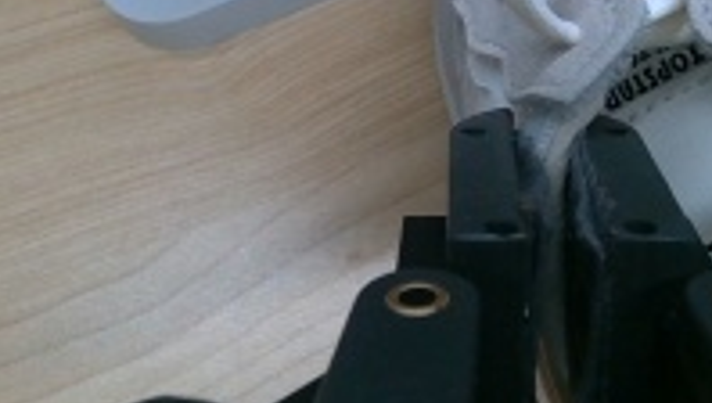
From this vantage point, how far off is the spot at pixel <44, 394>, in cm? 17.8 centimeters
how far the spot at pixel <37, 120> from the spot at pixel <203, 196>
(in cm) 5.2 centimeters
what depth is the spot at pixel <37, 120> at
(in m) 0.206 meters
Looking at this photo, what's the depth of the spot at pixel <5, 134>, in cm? 20.7 centimeters
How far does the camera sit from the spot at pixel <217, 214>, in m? 0.185 meters
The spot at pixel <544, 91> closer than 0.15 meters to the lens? yes
